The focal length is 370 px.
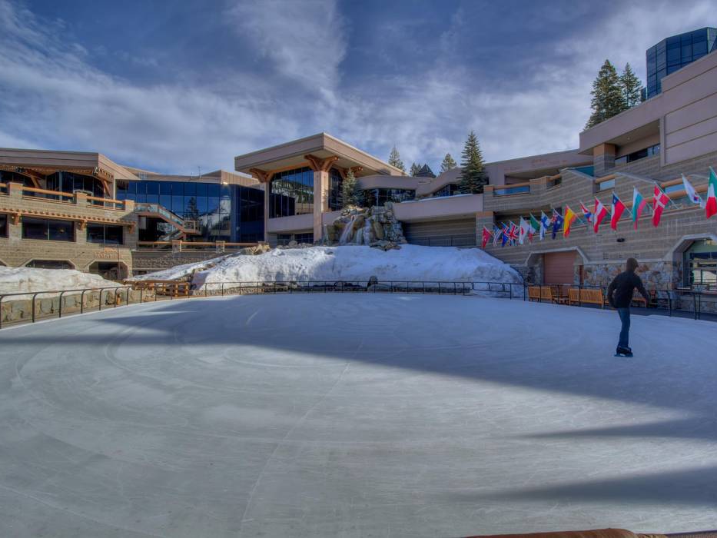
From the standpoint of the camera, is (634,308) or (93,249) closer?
(634,308)

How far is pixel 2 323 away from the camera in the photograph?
1082 centimetres

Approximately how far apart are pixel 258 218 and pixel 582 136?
38097 millimetres

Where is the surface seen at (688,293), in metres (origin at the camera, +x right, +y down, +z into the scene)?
(13.58, 1.02, 14.74)

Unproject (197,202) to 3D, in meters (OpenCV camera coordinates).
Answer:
(-19.46, -8.08, 45.81)

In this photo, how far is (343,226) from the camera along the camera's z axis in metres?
39.3

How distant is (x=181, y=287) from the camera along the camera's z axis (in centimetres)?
2613

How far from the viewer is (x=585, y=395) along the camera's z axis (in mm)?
4497

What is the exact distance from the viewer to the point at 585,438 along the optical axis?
133 inches

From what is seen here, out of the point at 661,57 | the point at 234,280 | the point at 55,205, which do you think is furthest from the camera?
the point at 661,57

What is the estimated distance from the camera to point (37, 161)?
37.6 m

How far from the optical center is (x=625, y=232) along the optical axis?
17.8m

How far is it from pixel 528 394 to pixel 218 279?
24.5 metres

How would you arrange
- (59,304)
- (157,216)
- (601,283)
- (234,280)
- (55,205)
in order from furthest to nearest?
(157,216) > (55,205) > (234,280) > (601,283) > (59,304)

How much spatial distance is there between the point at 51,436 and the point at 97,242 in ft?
130

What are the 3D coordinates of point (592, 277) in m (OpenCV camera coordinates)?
(12.95, 0.44, 20.03)

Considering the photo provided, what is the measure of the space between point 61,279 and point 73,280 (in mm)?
438

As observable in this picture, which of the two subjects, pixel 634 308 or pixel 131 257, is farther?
pixel 131 257

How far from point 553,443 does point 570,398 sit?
1.35 meters

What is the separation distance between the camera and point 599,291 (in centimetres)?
1471

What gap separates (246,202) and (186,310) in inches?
1477

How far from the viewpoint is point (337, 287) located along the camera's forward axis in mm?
26752

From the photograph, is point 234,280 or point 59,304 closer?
point 59,304
